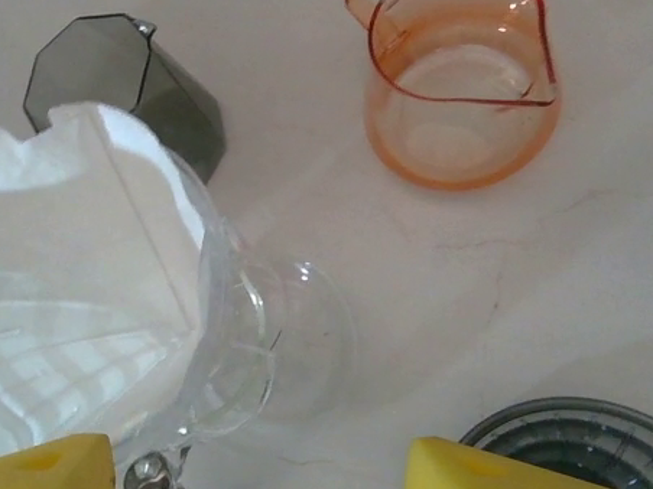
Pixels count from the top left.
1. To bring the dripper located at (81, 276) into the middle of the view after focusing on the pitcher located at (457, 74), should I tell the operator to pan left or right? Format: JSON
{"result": "left"}
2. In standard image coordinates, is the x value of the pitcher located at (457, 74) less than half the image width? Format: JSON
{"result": "no"}
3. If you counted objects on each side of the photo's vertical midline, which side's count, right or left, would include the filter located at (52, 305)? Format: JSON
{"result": "left"}
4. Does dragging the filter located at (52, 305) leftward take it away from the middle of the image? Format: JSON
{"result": "yes"}
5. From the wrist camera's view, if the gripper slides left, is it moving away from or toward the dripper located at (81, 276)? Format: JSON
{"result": "toward"}
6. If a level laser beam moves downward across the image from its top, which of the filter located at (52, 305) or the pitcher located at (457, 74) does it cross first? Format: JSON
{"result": "the pitcher"}
